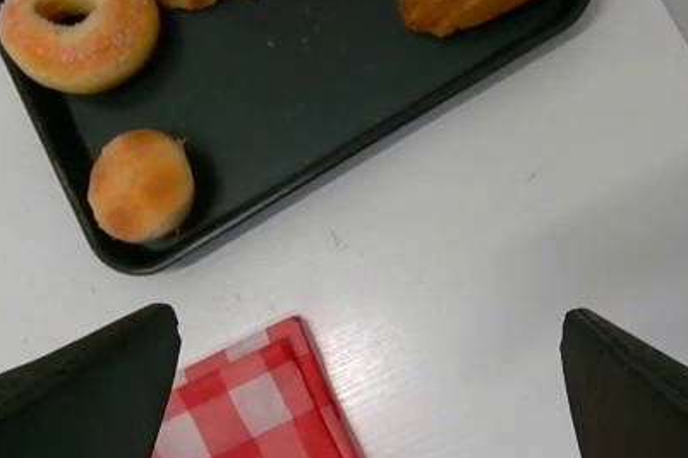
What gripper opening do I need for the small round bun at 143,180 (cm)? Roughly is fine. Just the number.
6
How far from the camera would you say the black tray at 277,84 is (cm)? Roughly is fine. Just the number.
42
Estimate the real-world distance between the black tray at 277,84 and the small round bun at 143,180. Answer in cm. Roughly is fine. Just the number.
10
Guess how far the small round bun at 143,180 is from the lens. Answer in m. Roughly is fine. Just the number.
0.39
